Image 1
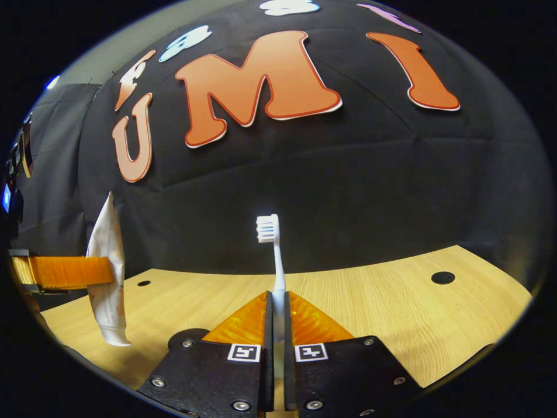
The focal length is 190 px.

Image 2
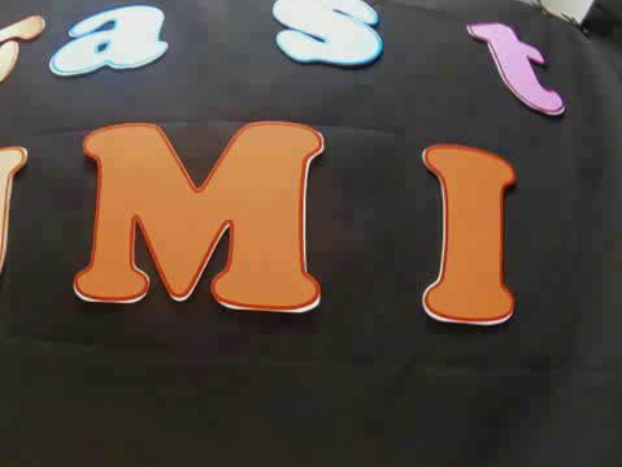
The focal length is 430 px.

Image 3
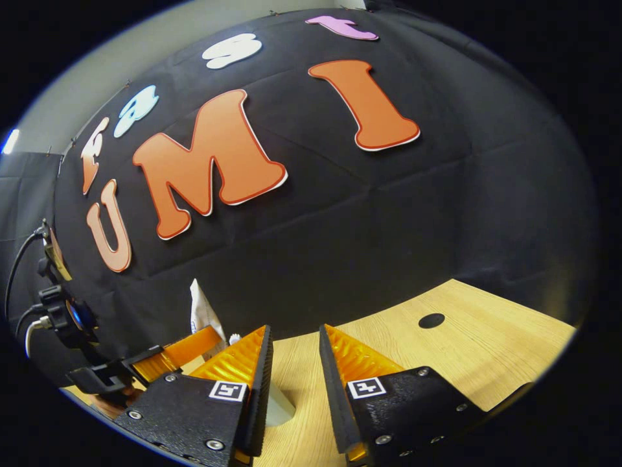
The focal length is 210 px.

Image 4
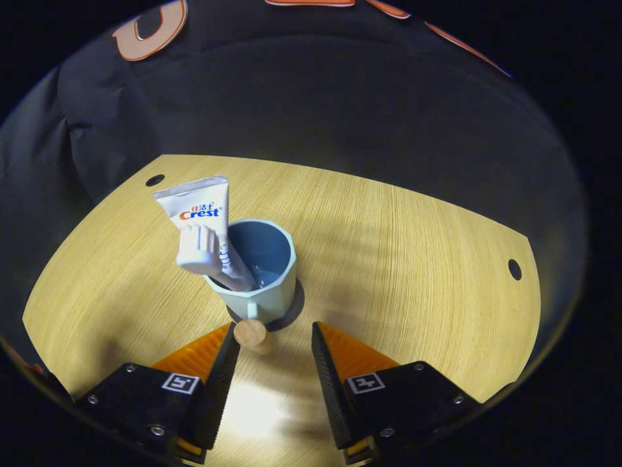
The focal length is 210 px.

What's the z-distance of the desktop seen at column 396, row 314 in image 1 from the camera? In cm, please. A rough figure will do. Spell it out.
Twenty centimetres
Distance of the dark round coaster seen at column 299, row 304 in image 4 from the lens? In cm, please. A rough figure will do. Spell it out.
Twenty-five centimetres
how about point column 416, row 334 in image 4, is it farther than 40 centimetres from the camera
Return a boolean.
False
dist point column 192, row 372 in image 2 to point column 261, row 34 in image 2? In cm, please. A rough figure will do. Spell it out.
Sixty-six centimetres
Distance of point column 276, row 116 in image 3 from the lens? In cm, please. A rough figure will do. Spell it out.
Thirty-eight centimetres
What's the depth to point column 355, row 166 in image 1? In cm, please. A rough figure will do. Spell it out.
Thirty-three centimetres
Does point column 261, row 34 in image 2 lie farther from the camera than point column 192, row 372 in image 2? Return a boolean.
True
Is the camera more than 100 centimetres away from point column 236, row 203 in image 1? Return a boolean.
False
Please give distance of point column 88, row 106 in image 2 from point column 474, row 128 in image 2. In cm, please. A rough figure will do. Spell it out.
Sixty-five centimetres
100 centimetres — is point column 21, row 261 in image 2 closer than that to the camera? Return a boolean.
True
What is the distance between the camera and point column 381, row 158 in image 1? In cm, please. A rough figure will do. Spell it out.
Thirty-one centimetres
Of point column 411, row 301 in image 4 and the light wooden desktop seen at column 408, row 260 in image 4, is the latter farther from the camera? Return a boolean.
True
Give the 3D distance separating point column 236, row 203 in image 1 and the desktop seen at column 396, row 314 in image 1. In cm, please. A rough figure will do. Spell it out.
Forty-one centimetres
